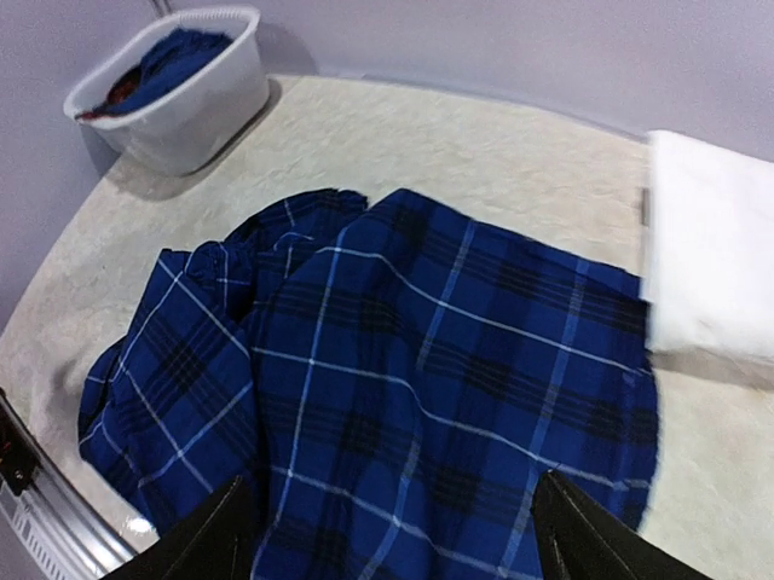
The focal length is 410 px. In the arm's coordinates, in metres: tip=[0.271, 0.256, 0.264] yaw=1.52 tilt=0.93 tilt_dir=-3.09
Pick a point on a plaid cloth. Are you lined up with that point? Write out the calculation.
Plaid cloth: at (391, 363)
Spot straight below the gripper: (436, 494)
Offset right in the picture ≈ -0.031 m
Offset up in the picture ≈ 0.110 m
Picture right, in the arm's axes = (cos(yaw), sin(yaw)) = (cos(1.52), sin(1.52)) = (0.051, 0.999)
Picture up, in the arm's axes = (-sin(yaw), cos(yaw)) = (-0.999, 0.051)
Move = offset right × picture right + offset up × picture up = -0.031 × (0.051, 0.999) + 0.110 × (-0.999, 0.051) = (-0.111, -0.025) m
Target = tip + move = (0.271, 0.256) + (-0.111, -0.025) = (0.160, 0.231) m
Distance to move = √((-0.111)² + (-0.025)²) = 0.114 m
Lined up (within 0.02 m)? 0.114 ≥ 0.02, so no
